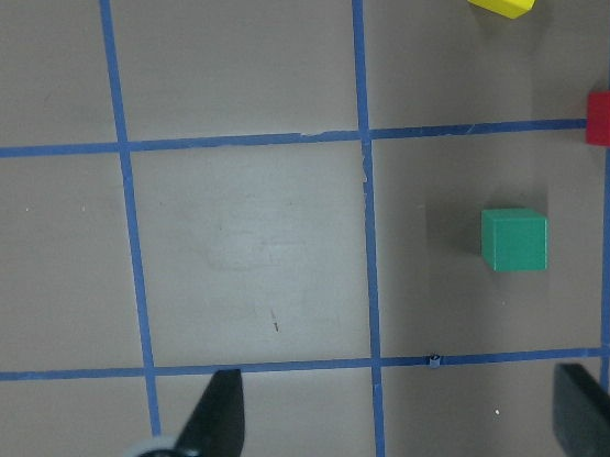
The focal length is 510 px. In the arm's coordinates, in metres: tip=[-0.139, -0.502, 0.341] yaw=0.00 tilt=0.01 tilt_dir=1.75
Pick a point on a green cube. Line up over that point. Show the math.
Green cube: pixel (513, 232)
Going straight down, the gripper lands at: (370, 216)
Offset right in the picture ≈ 0.129 m
Offset up in the picture ≈ -0.011 m
Picture right, in the arm's axes = (cos(yaw), sin(yaw)) = (cos(0.00), sin(0.00)) = (1.000, 0.000)
Picture up, in the arm's axes = (-sin(yaw), cos(yaw)) = (0.000, 1.000)
Move = offset right × picture right + offset up × picture up = 0.129 × (1.000, 0.000) + (-0.011) × (0.000, 1.000) = (0.129, -0.011) m
Target = tip + move = (-0.139, -0.502) + (0.129, -0.011) = (-0.010, -0.513) m
Length of the move = √(0.129² + (-0.011)²) = 0.129 m
Lined up already (within 0.02 m)? 0.129 ≥ 0.02, so no
